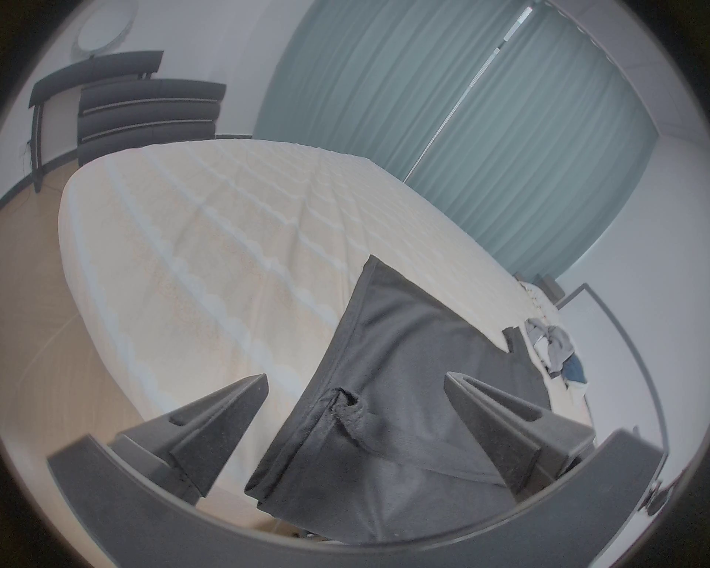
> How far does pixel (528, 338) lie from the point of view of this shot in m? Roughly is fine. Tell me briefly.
It's about 0.51m away.
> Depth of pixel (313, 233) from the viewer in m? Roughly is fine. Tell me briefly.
I'd say 0.27m.
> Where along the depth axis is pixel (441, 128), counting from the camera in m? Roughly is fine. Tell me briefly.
1.11m, roughly.
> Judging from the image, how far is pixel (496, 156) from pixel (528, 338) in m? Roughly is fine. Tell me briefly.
1.35m or so.
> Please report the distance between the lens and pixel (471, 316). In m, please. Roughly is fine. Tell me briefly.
Maybe 0.36m.
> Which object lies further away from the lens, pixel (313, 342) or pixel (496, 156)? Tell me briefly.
Pixel (496, 156) lies farther out.
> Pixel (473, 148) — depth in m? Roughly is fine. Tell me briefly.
The camera is 1.10m from pixel (473, 148).
